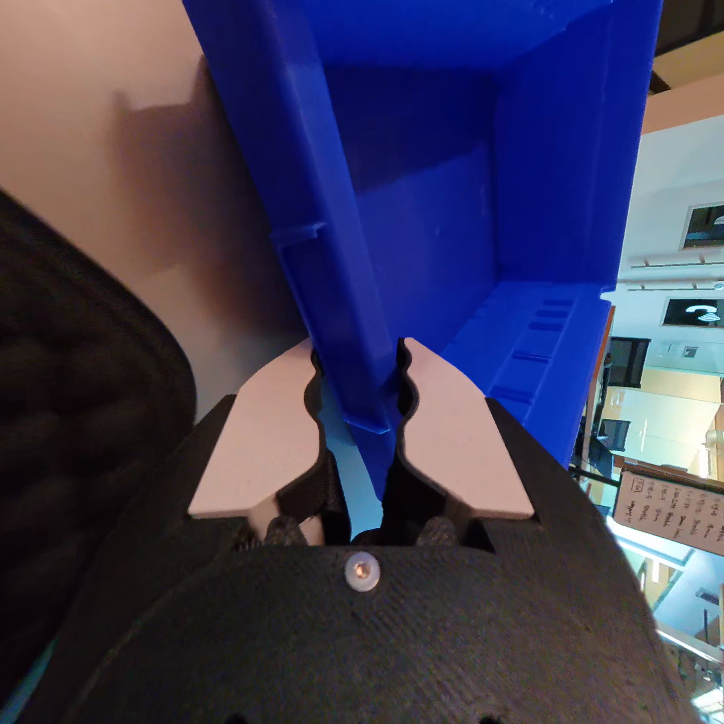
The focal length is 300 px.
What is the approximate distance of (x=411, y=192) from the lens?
186 mm

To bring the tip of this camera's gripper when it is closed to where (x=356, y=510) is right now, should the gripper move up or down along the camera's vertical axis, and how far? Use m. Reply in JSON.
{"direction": "down", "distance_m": 0.108}

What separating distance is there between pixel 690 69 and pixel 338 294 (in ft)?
21.500

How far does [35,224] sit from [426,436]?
0.340 ft

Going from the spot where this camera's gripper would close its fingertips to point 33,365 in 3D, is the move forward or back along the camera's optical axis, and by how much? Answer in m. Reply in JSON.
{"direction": "back", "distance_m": 0.079}

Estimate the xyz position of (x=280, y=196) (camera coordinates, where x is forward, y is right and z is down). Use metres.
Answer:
(0.090, -0.024, -0.049)

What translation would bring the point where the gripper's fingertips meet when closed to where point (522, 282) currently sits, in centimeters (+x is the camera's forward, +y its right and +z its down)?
(17.8, 17.1, -7.6)

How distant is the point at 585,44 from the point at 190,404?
1.076ft

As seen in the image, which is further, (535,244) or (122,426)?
(535,244)

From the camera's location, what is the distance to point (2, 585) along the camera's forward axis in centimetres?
6.6

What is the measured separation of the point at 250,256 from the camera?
0.119 metres

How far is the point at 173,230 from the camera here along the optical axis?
0.098 m

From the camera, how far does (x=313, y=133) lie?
77mm

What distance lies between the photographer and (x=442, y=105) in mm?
194

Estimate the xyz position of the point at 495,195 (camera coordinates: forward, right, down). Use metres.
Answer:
(0.290, 0.128, -0.159)

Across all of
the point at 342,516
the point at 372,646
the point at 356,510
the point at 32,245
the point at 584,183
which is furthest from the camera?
the point at 584,183

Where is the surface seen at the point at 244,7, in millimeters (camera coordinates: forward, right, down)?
(66, -25, -77)

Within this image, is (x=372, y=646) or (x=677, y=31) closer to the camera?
(x=372, y=646)

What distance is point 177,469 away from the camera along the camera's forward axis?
7.1 centimetres

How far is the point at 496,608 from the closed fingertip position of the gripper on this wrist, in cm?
11.1

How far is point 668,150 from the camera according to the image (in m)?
3.085

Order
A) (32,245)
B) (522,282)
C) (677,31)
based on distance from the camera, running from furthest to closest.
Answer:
1. (677,31)
2. (522,282)
3. (32,245)

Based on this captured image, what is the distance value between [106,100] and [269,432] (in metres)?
0.099

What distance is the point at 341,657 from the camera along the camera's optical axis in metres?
0.041

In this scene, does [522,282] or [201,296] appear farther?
[522,282]

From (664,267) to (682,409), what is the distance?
76.71 inches

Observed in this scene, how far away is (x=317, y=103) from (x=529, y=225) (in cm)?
28.3
